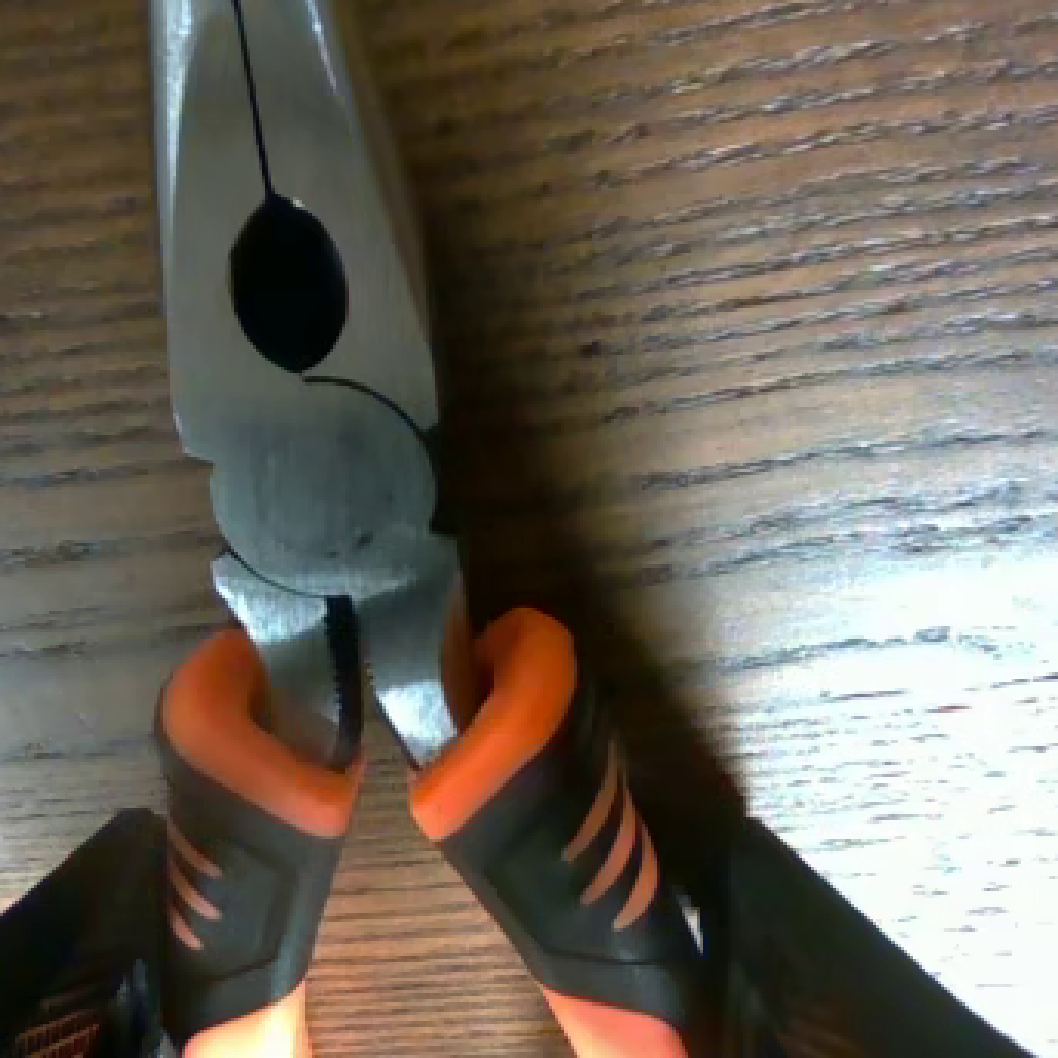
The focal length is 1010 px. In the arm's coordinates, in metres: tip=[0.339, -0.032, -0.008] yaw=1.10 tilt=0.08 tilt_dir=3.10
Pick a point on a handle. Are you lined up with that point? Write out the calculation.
Handle: pixel (522, 806)
Spot straight below the gripper: (434, 844)
Gap right in the image ≈ 0.007 m
Gap up in the image ≈ 0.016 m
Image right, in the arm's axes = (cos(yaw), sin(yaw)) = (cos(1.10), sin(1.10)) = (0.454, 0.891)
Image up, in the arm's axes = (-sin(yaw), cos(yaw)) = (-0.891, 0.454)
Move = gap right × image right + gap up × image up = 0.007 × (0.454, 0.891) + 0.016 × (-0.891, 0.454) = (-0.011, 0.014) m
New position = tip + move = (0.339, -0.032) + (-0.011, 0.014) = (0.328, -0.018) m
Length of the move = √((-0.011)² + 0.014²) = 0.018 m
Lined up (within 0.02 m)? 0.018 < 0.02, so yes
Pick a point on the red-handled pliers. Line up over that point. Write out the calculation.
Red-handled pliers: pixel (297, 306)
Spot straight below the gripper: (434, 844)
Gap right in the image ≈ -0.010 m
Gap up in the image ≈ 0.053 m
Image right, in the arm's axes = (cos(yaw), sin(yaw)) = (cos(1.10), sin(1.10)) = (0.454, 0.891)
Image up, in the arm's axes = (-sin(yaw), cos(yaw)) = (-0.891, 0.454)
Move = gap right × image right + gap up × image up = -0.010 × (0.454, 0.891) + 0.053 × (-0.891, 0.454) = (-0.052, 0.015) m
New position = tip + move = (0.339, -0.032) + (-0.052, 0.015) = (0.287, -0.017) m
Length of the move = √((-0.052)² + 0.015²) = 0.054 m
Lined up before moving (within 0.02 m)? 0.054 ≥ 0.02, so no
